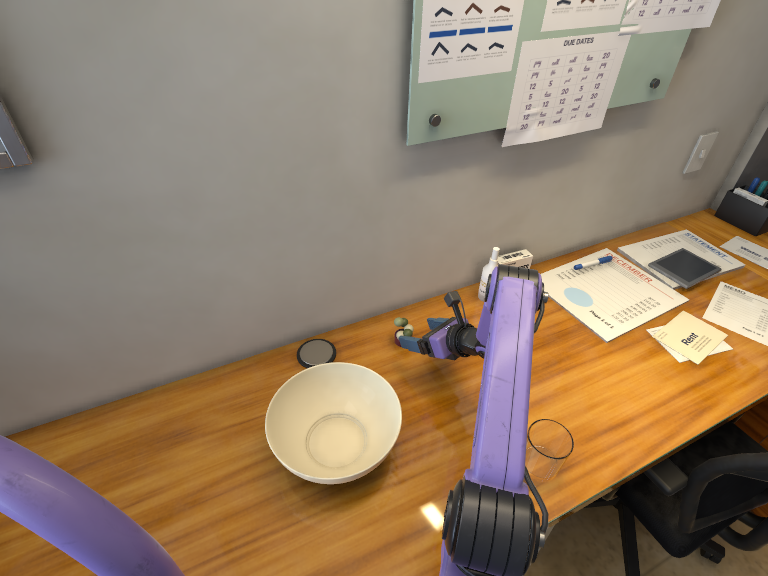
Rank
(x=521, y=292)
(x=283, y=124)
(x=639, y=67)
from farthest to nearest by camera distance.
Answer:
(x=639, y=67), (x=283, y=124), (x=521, y=292)

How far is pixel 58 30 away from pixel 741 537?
1.666 meters

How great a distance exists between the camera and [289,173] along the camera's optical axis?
2.755 ft

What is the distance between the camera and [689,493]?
971 mm

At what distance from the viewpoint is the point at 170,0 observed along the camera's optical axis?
0.614 meters

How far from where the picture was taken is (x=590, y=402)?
0.984 m

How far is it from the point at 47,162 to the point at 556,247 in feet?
4.058

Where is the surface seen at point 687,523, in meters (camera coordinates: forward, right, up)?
(1.001, 0.672, -0.521)

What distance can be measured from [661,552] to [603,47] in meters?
1.523

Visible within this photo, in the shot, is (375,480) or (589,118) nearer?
(375,480)

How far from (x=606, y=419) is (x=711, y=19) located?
949 mm

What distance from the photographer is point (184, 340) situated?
0.957 meters

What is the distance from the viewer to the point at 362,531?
30.43 inches

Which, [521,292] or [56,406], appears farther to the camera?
[56,406]

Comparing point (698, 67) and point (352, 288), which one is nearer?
point (352, 288)

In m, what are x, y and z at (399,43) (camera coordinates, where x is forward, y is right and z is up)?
(0.788, 0.027, 0.426)

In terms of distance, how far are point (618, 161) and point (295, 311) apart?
97.0 cm

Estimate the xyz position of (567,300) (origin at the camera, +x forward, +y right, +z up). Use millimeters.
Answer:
(1231, 499, -34)

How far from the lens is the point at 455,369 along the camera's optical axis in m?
1.049

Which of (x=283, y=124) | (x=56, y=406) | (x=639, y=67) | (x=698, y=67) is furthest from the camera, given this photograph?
(x=698, y=67)

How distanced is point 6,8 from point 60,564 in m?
0.806

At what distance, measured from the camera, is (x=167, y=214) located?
2.570 ft

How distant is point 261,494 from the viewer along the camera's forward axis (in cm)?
81.9
